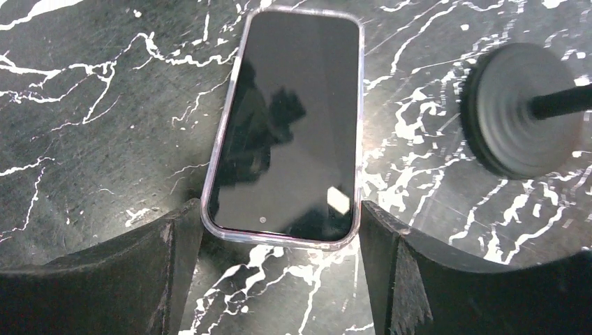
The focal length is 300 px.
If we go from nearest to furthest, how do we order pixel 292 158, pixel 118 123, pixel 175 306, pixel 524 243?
pixel 175 306, pixel 292 158, pixel 118 123, pixel 524 243

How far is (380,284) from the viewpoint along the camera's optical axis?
0.112 metres

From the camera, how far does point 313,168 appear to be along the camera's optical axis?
151mm

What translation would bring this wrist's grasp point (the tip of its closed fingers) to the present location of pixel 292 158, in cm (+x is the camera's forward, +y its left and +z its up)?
(0.3, -0.6, 2.4)

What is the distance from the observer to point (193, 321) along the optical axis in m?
0.191

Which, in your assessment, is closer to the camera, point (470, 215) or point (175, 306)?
point (175, 306)

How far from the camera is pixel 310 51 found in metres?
0.182

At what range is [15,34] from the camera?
172mm

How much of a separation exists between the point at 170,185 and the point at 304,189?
0.093 metres

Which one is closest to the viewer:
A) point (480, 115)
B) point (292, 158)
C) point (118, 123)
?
point (292, 158)

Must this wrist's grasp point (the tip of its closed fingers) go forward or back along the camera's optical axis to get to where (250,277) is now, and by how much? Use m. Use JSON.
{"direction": "forward", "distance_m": 0.050}

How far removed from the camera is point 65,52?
0.581 ft

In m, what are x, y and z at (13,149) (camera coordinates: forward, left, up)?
(0.170, 0.161, 0.012)

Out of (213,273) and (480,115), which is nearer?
(213,273)

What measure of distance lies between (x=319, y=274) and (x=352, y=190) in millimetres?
90

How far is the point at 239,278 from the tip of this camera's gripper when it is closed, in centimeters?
7.8

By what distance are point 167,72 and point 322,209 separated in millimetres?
132

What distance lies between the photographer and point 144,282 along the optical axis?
0.085 metres

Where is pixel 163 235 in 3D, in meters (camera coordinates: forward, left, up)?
(0.098, 0.044, -0.021)

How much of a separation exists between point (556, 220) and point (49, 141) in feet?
1.268

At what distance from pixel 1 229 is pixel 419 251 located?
216mm

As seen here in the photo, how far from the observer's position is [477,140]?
0.769 feet

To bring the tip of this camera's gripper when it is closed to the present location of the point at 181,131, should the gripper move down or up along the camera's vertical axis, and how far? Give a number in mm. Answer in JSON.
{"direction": "up", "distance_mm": 42}

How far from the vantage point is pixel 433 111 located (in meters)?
0.236

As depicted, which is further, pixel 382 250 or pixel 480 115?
pixel 480 115

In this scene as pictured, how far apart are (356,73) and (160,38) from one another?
4.91 inches

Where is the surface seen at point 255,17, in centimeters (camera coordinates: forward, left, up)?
(18.9, 2.6, 9.6)
